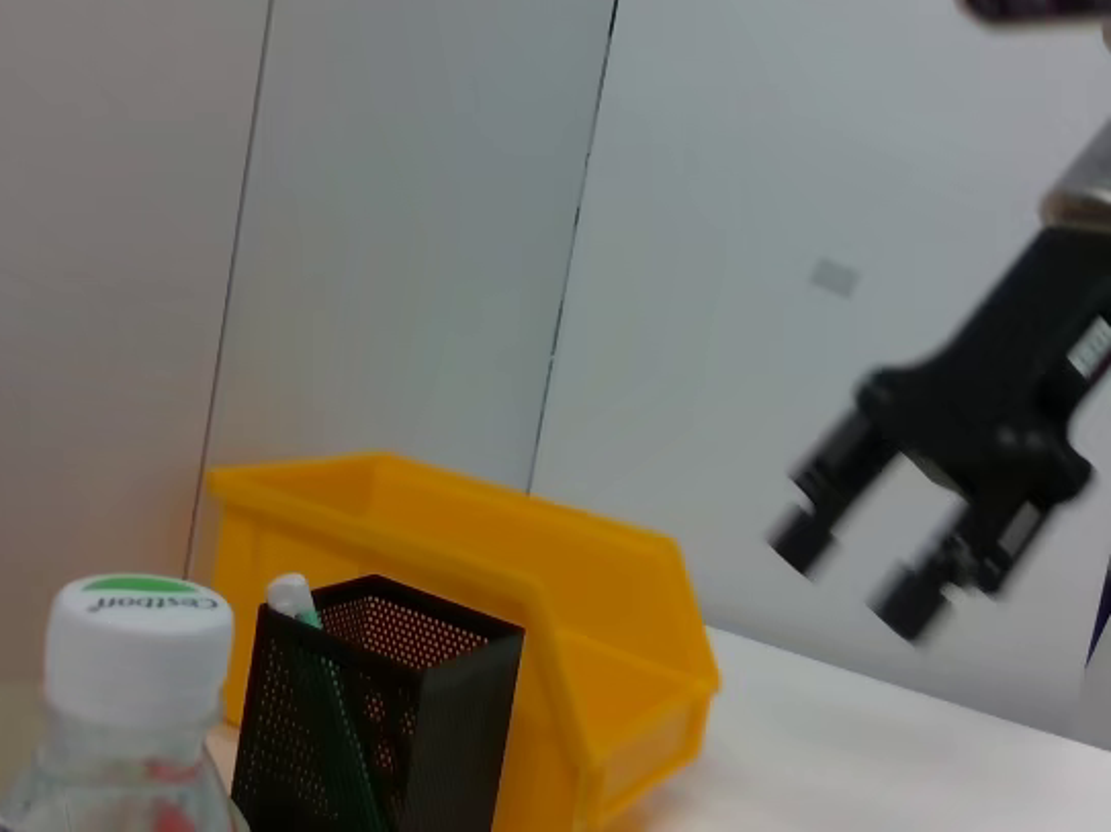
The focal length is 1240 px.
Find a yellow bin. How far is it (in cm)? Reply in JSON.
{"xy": [616, 667], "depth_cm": 60.0}
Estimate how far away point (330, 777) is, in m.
0.419
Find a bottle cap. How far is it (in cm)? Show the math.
Position in the image: (140, 642)
Edge pixels: (46, 651), (230, 651)
Size in pixels = 230 − 46 = 184 px
True size ≈ 3.1 cm
Depth = focal length × true size / size in pixels = 1240 × 3.1 / 184 = 20.9 cm
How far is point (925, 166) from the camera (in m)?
0.866
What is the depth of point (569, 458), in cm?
97.6
